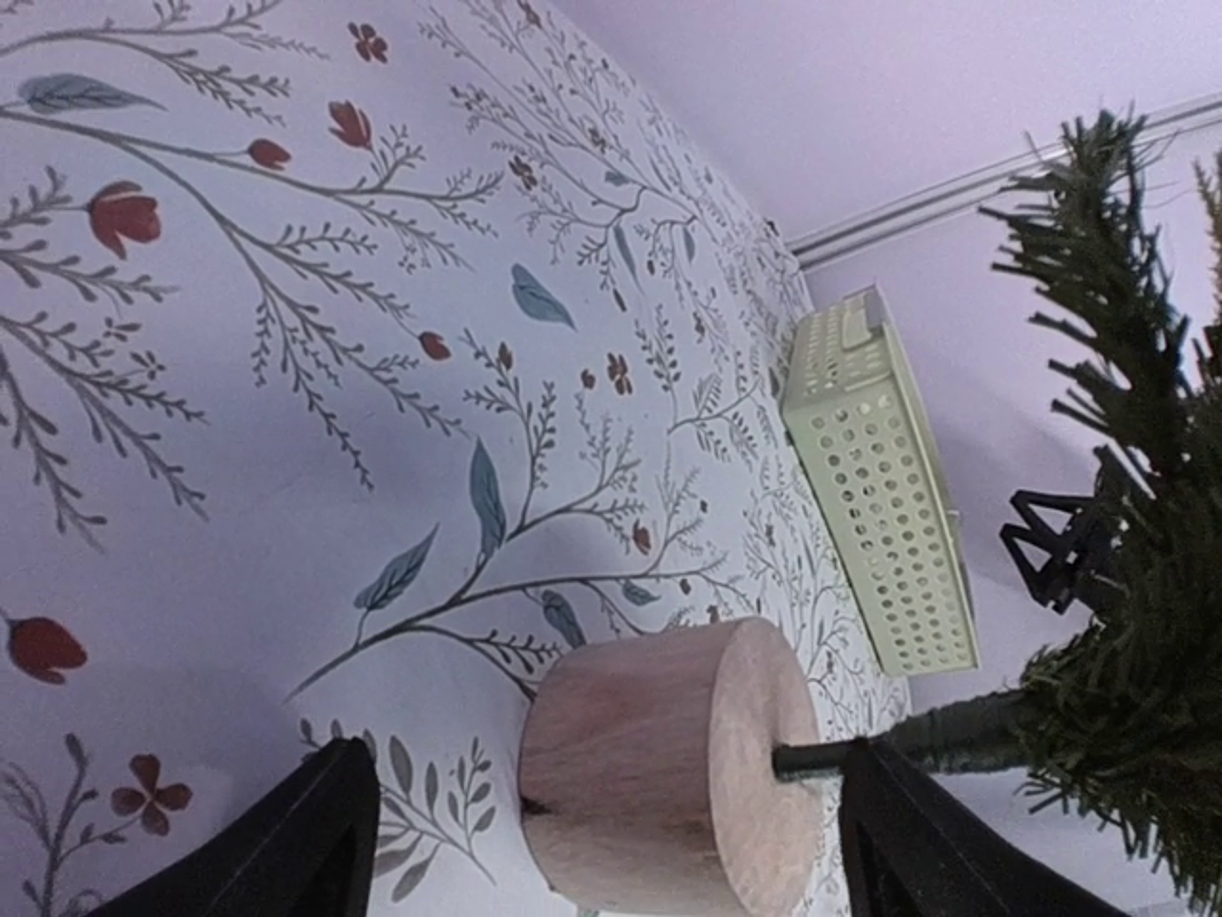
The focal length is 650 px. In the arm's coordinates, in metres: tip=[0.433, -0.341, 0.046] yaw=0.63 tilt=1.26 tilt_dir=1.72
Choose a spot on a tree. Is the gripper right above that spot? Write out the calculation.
Tree: pixel (1110, 721)
Spot straight below the gripper: (424, 777)
Gap right in the image ≈ 0.049 m
Gap up in the image ≈ -0.001 m
Image right, in the arm's axes = (cos(yaw), sin(yaw)) = (cos(0.63), sin(0.63)) = (0.808, 0.589)
Image up, in the arm's axes = (-sin(yaw), cos(yaw)) = (-0.589, 0.808)
Move = gap right × image right + gap up × image up = 0.049 × (0.808, 0.589) + (-0.001) × (-0.589, 0.808) = (0.040, 0.028) m
Goal = tip + move = (0.433, -0.341) + (0.040, 0.028) = (0.473, -0.313) m
Length of the move = √(0.040² + 0.028²) = 0.049 m
Lined up (within 0.02 m)? 0.049 ≥ 0.02, so no
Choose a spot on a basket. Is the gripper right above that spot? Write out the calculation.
Basket: pixel (850, 409)
Spot straight below the gripper: (424, 777)
Gap right in the image ≈ 0.261 m
Gap up in the image ≈ 0.223 m
Image right, in the arm's axes = (cos(yaw), sin(yaw)) = (cos(0.63), sin(0.63)) = (0.808, 0.589)
Image up, in the arm's axes = (-sin(yaw), cos(yaw)) = (-0.589, 0.808)
Move = gap right × image right + gap up × image up = 0.261 × (0.808, 0.589) + 0.223 × (-0.589, 0.808) = (0.080, 0.334) m
Goal = tip + move = (0.433, -0.341) + (0.080, 0.334) = (0.513, -0.007) m
Length of the move = √(0.080² + 0.334²) = 0.343 m
Lined up (within 0.02 m)? 0.343 ≥ 0.02, so no
